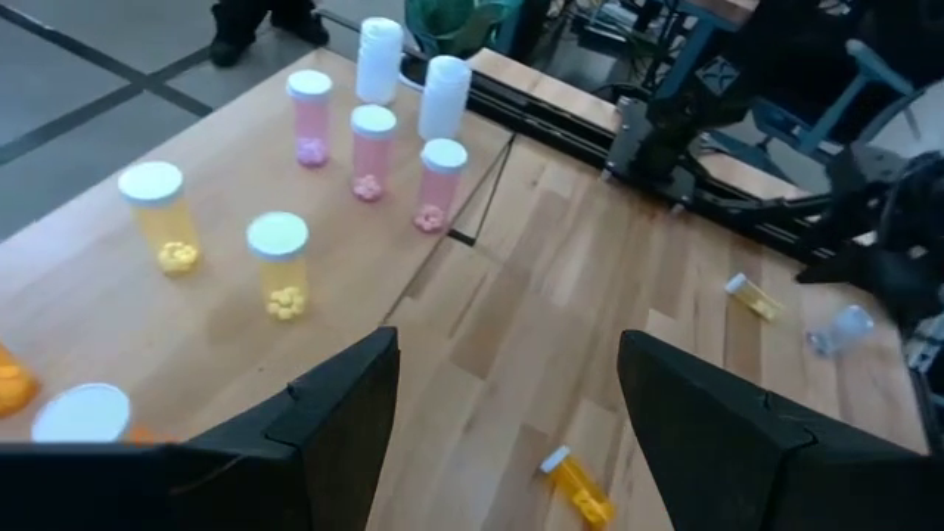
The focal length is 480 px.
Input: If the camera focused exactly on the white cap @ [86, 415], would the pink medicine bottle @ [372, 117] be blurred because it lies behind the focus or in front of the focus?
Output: behind the focus
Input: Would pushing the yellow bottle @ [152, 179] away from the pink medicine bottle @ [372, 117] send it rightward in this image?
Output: no
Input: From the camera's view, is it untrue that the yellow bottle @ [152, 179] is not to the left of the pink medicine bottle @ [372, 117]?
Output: yes
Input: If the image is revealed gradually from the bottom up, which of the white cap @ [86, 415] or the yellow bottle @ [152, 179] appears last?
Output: the yellow bottle
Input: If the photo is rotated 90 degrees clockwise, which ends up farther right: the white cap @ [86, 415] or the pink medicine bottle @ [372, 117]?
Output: the pink medicine bottle
